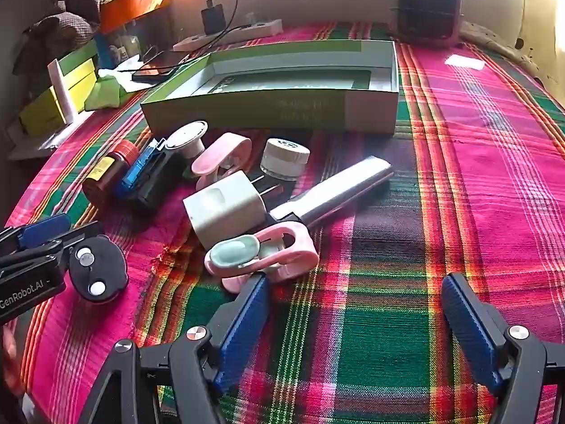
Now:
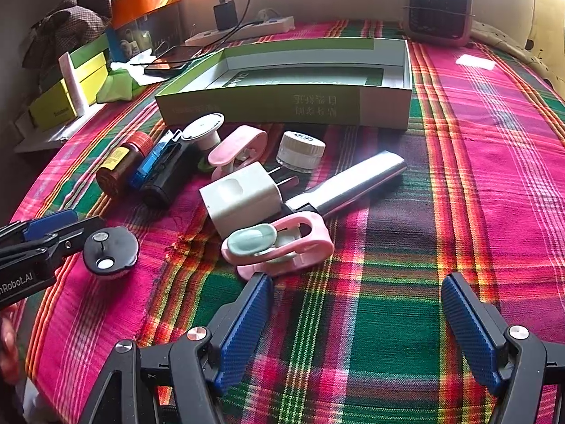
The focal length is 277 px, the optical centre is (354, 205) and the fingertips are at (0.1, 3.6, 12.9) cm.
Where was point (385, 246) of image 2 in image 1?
[371, 255]
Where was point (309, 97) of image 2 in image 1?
[294, 102]
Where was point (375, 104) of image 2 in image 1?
[361, 108]
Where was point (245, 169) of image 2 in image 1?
[229, 178]
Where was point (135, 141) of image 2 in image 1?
[120, 150]
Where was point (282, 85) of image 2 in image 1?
[268, 90]
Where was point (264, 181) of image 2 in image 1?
[247, 190]
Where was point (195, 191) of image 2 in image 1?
[179, 201]
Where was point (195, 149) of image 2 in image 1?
[180, 158]
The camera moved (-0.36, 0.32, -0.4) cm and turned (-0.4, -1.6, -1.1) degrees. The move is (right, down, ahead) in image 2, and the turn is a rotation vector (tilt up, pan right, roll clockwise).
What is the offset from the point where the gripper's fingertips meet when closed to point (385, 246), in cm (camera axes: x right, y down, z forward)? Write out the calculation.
Match in image 1: (371, 255)
Lens distortion: small
With the camera's turn undone = (371, 255) rotated by (0.4, 1.6, 1.1) degrees = (378, 253)
Shift in x = 378 - 385 = -7 px, too small to triangulate
Estimated depth ≈ 13.9 cm
Right of the camera = (x - centre x) · depth / focal length = (385 - 354) · 13.9 / 277 = 1.6 cm
Down from the camera = (y - centre y) · depth / focal length = (246 - 205) · 13.9 / 277 = 2.1 cm
Offset = (right, down, depth) - fingertips = (1.6, 2.1, 13.9) - (0.1, 3.6, 12.9) = (1.5, -1.5, 1.0) cm
Between the fingers? maybe
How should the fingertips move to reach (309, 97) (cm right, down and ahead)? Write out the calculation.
Match in image 1: (294, 102)
Lens distortion: small
With the camera's turn undone = (294, 102) rotated by (0.4, 1.6, 1.1) degrees = (304, 99)
Shift in x = 304 - 309 = -5 px, too small to triangulate
Estimated depth ≈ 19.8 cm
Right of the camera ≈ -3.5 cm
Down from the camera ≈ -8.2 cm
Offset = (right, down, depth) - fingertips = (-3.5, -8.2, 19.8) - (0.1, 3.6, 12.9) = (-3.6, -11.8, 6.9) cm
Between the fingers? no
